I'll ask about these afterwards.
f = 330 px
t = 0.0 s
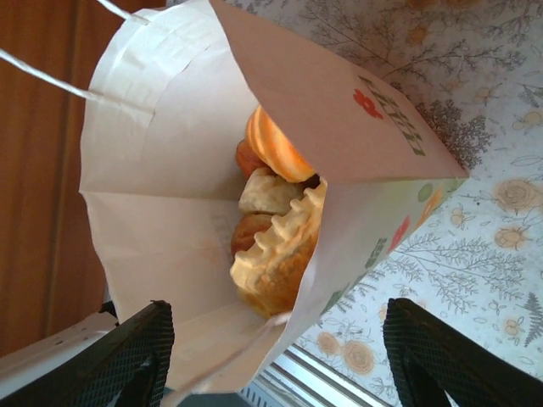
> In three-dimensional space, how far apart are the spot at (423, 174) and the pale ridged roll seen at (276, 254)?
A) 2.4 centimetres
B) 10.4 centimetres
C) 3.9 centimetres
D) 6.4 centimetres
B)
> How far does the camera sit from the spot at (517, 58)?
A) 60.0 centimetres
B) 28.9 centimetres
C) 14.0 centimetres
B)
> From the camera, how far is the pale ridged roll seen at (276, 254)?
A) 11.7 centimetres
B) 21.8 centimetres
B)
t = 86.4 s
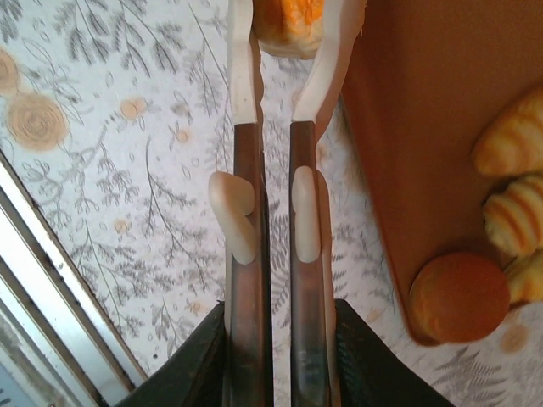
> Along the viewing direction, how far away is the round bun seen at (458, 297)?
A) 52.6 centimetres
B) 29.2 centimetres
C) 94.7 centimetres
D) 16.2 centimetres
B)
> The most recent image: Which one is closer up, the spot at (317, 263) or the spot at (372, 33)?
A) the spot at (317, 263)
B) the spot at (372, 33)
A)
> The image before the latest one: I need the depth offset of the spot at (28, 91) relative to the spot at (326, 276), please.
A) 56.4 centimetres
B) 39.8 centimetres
B)
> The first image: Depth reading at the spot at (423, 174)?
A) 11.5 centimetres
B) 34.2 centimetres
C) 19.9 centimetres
C)
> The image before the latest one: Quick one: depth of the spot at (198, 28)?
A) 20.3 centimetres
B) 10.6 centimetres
A)
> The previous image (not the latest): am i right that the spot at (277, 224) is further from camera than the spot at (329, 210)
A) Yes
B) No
A)
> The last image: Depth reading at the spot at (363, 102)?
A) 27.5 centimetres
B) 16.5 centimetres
A)
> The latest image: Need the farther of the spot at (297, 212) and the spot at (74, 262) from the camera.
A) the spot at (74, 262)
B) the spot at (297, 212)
A)
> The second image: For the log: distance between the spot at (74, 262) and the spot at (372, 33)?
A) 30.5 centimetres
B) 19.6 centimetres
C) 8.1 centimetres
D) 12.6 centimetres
A)
